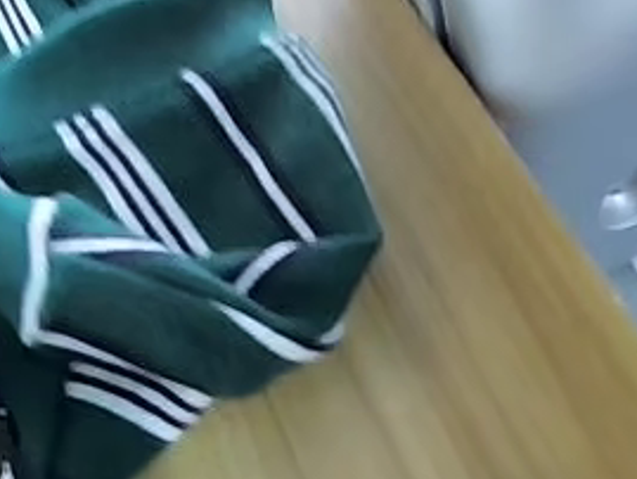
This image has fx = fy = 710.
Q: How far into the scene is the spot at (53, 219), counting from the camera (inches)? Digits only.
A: 4.1
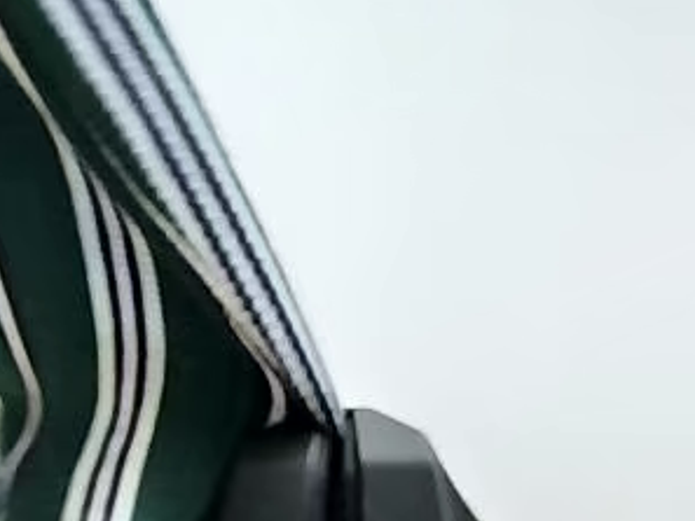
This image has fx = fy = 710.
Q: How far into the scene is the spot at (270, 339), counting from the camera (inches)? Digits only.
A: 3.0
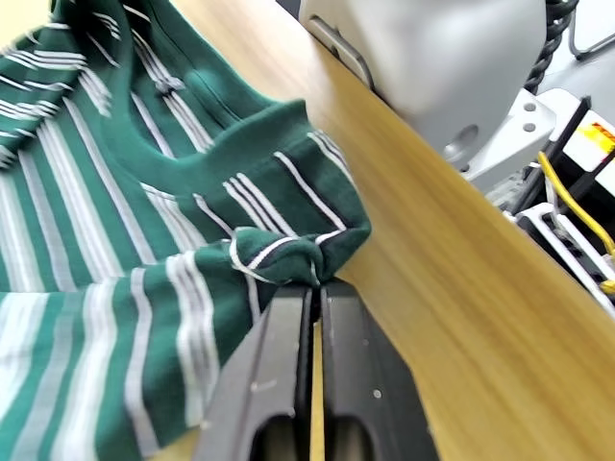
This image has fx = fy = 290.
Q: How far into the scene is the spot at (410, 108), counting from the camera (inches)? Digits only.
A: 6.0
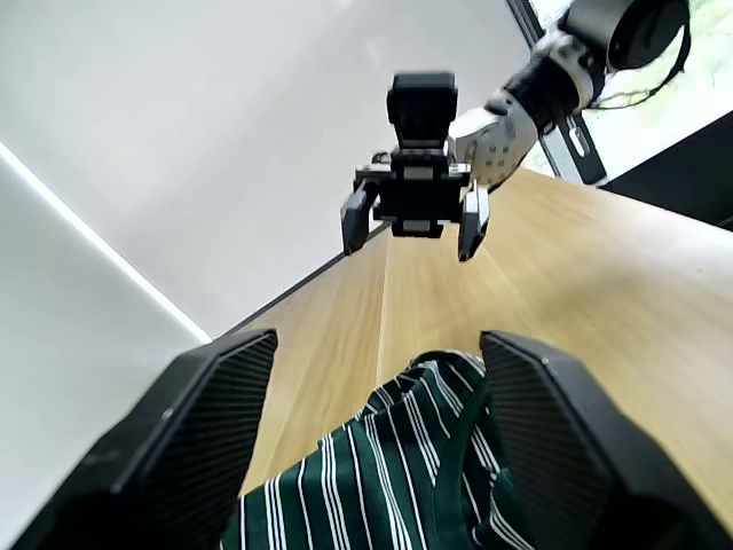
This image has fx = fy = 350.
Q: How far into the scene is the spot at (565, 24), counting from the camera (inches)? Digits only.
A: 11.9
